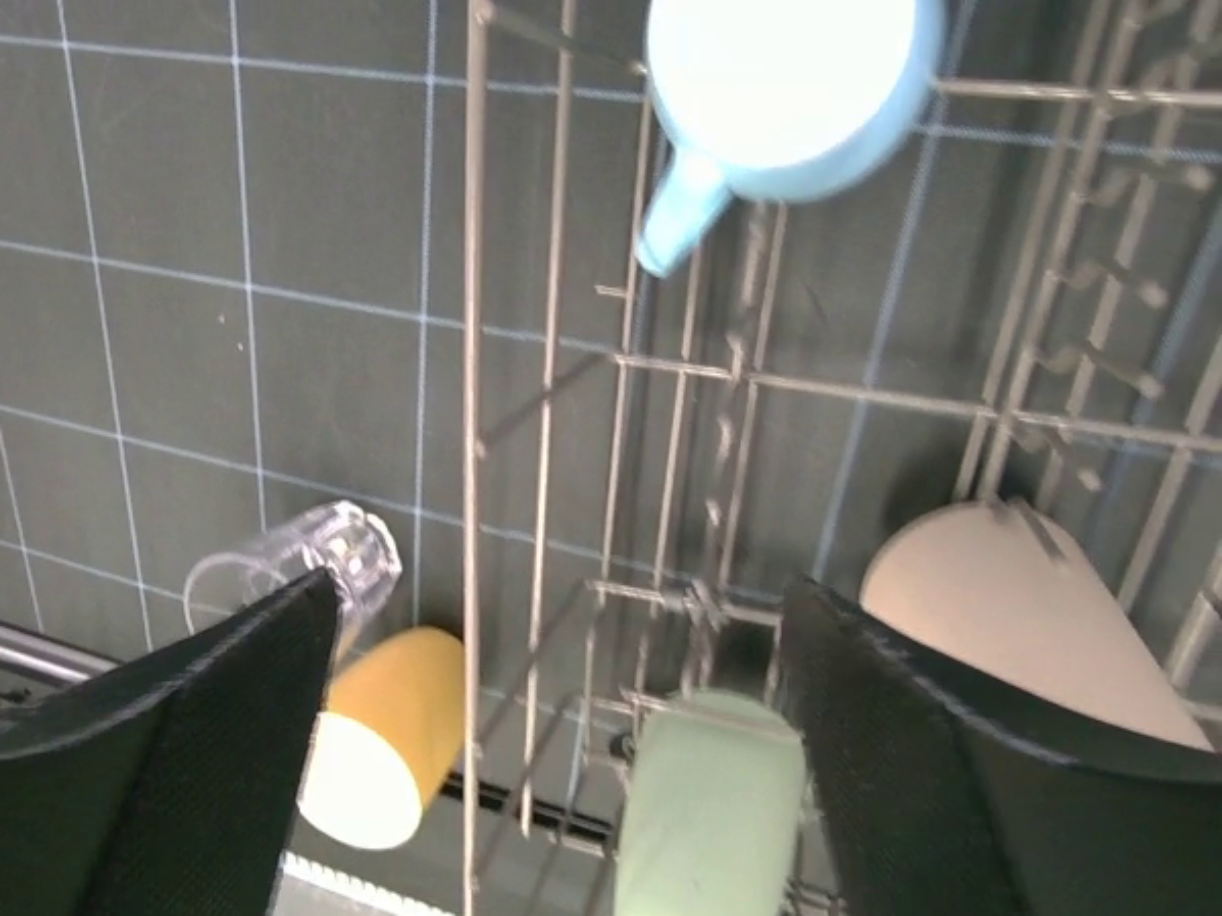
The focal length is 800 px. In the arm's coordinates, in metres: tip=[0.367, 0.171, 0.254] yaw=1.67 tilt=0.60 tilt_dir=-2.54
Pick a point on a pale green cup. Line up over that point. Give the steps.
Pale green cup: pixel (706, 841)
Spot straight below the gripper: (730, 358)
Offset right in the image ≈ 0.021 m, after correcting for the viewing angle (in raw pixels, the point is left of the landing spot)
Offset up in the image ≈ -0.165 m
Image right, in the arm's axes = (cos(yaw), sin(yaw)) = (cos(1.67), sin(1.67)) = (-0.099, 0.995)
Image up, in the arm's axes = (-sin(yaw), cos(yaw)) = (-0.995, -0.099)
Move = offset right · image right + offset up · image up = 0.021 · (-0.099, 0.995) + (-0.165) · (-0.995, -0.099) = (0.162, 0.037) m
Goal = tip + move = (0.367, 0.171) + (0.162, 0.037) = (0.529, 0.208) m
Length of the move = √(0.162² + 0.037²) = 0.166 m
Lined up to begin with (within 0.02 m)? 0.166 ≥ 0.02, so no
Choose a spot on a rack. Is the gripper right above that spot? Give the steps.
Rack: pixel (1074, 188)
Spot straight below the gripper: (730, 358)
Offset right in the image ≈ 0.123 m
Offset up in the image ≈ 0.073 m
Image right, in the arm's axes = (cos(yaw), sin(yaw)) = (cos(1.67), sin(1.67)) = (-0.099, 0.995)
Image up, in the arm's axes = (-sin(yaw), cos(yaw)) = (-0.995, -0.099)
Move = offset right · image right + offset up · image up = 0.123 · (-0.099, 0.995) + 0.073 · (-0.995, -0.099) = (-0.085, 0.115) m
Goal = tip + move = (0.367, 0.171) + (-0.085, 0.115) = (0.282, 0.286) m
Length of the move = √((-0.085)² + 0.115²) = 0.143 m
Lined up (within 0.02 m)? 0.143 ≥ 0.02, so no
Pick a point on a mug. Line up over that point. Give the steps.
Mug: pixel (390, 725)
Spot straight below the gripper: (730, 358)
Offset right in the image ≈ -0.137 m
Offset up in the image ≈ -0.172 m
Image right, in the arm's axes = (cos(yaw), sin(yaw)) = (cos(1.67), sin(1.67)) = (-0.099, 0.995)
Image up, in the arm's axes = (-sin(yaw), cos(yaw)) = (-0.995, -0.099)
Move = offset right · image right + offset up · image up = -0.137 · (-0.099, 0.995) + (-0.172) · (-0.995, -0.099) = (0.185, -0.119) m
Goal = tip + move = (0.367, 0.171) + (0.185, -0.119) = (0.552, 0.052) m
Length of the move = √(0.185² + (-0.119)²) = 0.220 m
Lined up to begin with (within 0.02 m)? 0.220 ≥ 0.02, so no
